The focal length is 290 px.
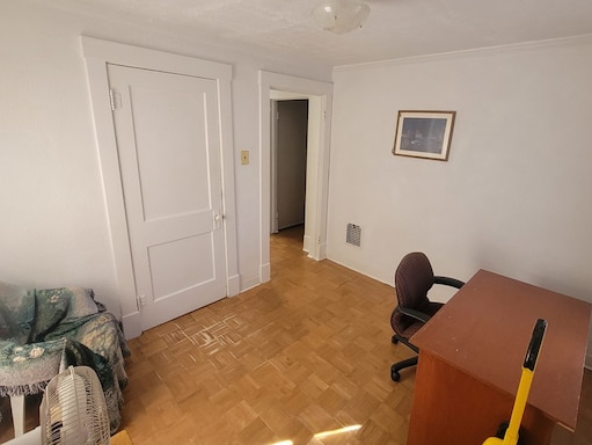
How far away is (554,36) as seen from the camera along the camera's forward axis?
177 centimetres

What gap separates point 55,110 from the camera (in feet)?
5.81

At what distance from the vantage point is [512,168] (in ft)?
7.17

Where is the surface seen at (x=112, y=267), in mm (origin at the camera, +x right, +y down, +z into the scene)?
(-1342, 317, 2232)

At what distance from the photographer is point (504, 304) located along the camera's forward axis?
168cm

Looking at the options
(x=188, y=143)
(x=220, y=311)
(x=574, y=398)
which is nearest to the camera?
(x=574, y=398)

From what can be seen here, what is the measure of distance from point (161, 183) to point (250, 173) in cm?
81

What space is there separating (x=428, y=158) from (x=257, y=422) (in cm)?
244

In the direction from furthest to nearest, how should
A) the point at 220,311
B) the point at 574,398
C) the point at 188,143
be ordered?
1. the point at 220,311
2. the point at 188,143
3. the point at 574,398

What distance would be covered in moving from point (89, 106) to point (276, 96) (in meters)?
2.29

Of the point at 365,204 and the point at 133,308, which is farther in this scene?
the point at 365,204

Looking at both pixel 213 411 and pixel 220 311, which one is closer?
pixel 213 411

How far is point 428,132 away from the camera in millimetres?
2585

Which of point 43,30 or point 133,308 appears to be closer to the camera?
point 43,30

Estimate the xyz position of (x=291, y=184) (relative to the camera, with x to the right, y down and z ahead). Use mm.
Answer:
(-62, -639, 4763)

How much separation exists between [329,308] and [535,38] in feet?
8.67

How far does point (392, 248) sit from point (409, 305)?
1296 mm

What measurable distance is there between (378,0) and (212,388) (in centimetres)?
250

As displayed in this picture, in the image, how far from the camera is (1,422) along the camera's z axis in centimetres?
178

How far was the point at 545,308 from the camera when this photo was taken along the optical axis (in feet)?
5.39

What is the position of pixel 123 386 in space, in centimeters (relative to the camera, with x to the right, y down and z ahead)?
(-110, 104, 199)

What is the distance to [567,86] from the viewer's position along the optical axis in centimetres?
186

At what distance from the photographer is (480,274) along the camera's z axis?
2.03m
